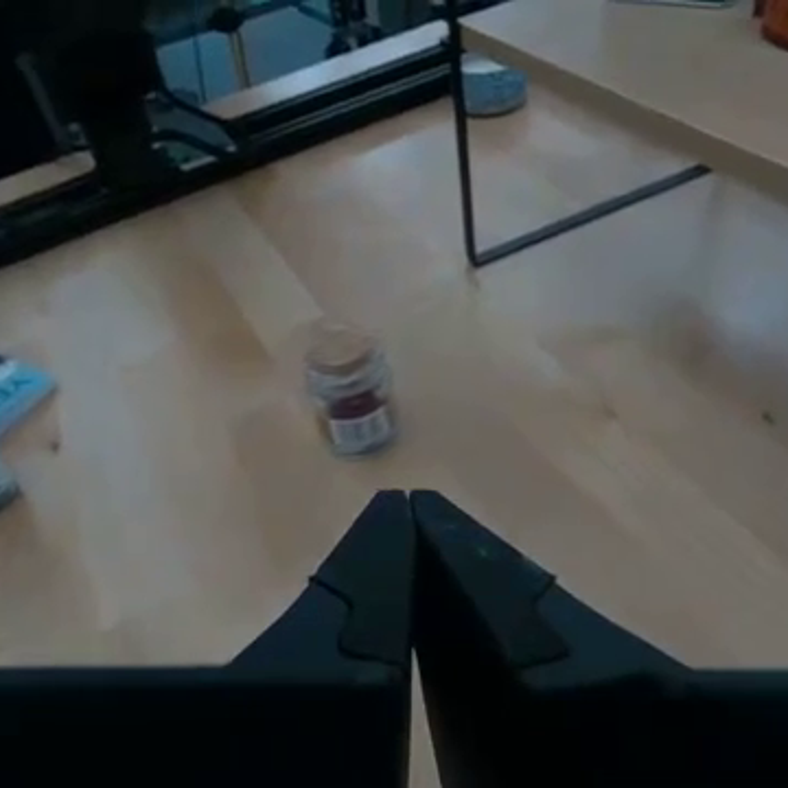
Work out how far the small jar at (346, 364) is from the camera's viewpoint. It's roughly 32.3 cm from the lens.
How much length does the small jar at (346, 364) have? My estimate is 6.3 cm.
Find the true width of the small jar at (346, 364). Somewhere near 3.9 cm.
